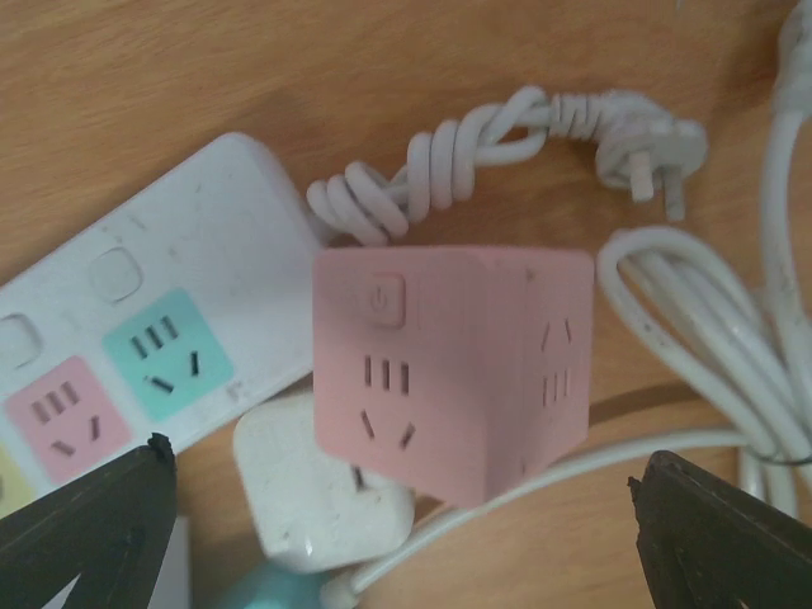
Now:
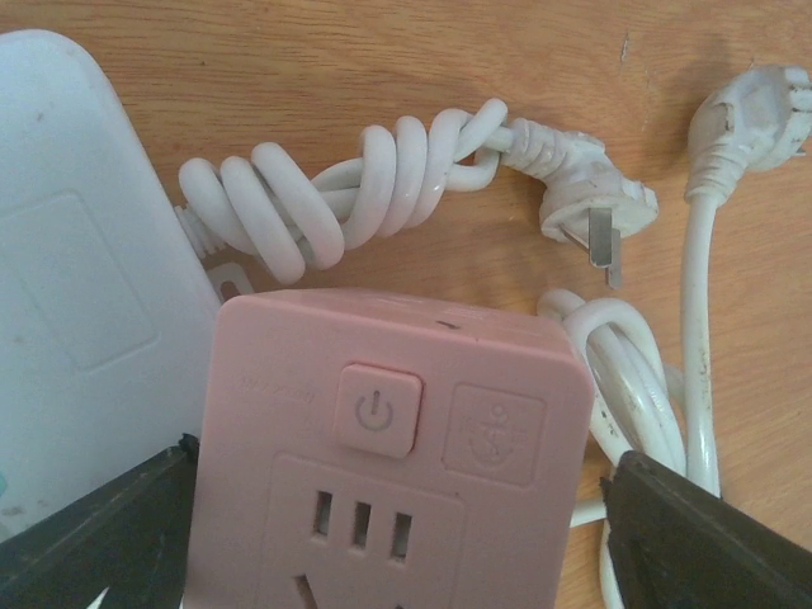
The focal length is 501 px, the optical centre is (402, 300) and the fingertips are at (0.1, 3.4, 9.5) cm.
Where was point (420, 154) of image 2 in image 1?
[447, 146]
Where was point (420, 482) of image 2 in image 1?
[409, 342]
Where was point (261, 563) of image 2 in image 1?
[344, 407]
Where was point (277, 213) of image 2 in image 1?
[357, 207]
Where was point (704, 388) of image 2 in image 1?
[788, 303]
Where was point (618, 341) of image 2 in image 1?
[668, 266]
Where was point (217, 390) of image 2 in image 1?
[315, 305]
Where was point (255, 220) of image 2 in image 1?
[345, 213]
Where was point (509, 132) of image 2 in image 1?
[546, 109]
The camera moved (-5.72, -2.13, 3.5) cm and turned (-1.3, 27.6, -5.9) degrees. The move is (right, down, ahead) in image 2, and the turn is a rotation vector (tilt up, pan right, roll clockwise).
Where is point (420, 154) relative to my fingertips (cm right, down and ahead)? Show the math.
Match in image 1: (447, 146)
Lens distortion: small
With the camera's turn undone = (447, 146) rotated by (1.3, -27.6, 5.9) degrees = (213, 115)
Parallax in x = 213 - 420 = -207 px
Pixels from centre = 213 - 402 = -189 px
Depth = (focal length × move right - pixels from centre × move ahead) / parallax = (501 × (-5.72) - (-189) × 3.5) / (-207) = (-2865.72 - (-661.5)) / (-207) = -2204.22 / (-207) = 10.6 cm
Right of the camera = (x - centre x) × depth / focal length = (420 - 402) × 10.6 / 501 = 0.4 cm
Down from the camera = (y - centre y) × depth / focal length = (154 - 300) × 10.6 / 501 = -3.1 cm
Offset = (right, down, depth) - fingertips = (0.4, -3.1, 10.6) - (0.1, 3.4, 9.5) = (0.3, -6.5, 1.1) cm
Between the fingers? no
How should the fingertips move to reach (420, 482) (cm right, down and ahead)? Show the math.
Match in image 1: (409, 342)
Lens distortion: small
With the camera's turn undone = (409, 342) rotated by (1.3, -27.6, 5.9) degrees = (145, 322)
Parallax in x = 145 - 420 = -275 px
Pixels from centre = 145 - 402 = -257 px
Depth = (focal length × move right - pixels from centre × move ahead) / parallax = (501 × (-5.72) - (-257) × 3.5) / (-275) = (-2865.72 - (-899.5)) / (-275) = -1966.22 / (-275) = 7.1 cm
Right of the camera = (x - centre x) × depth / focal length = (420 - 402) × 7.1 / 501 = 0.3 cm
Down from the camera = (y - centre y) × depth / focal length = (482 - 300) × 7.1 / 501 = 2.6 cm
Offset = (right, down, depth) - fingertips = (0.3, 2.6, 7.1) - (0.1, 3.4, 9.5) = (0.2, -0.8, -2.4) cm
Between the fingers? maybe
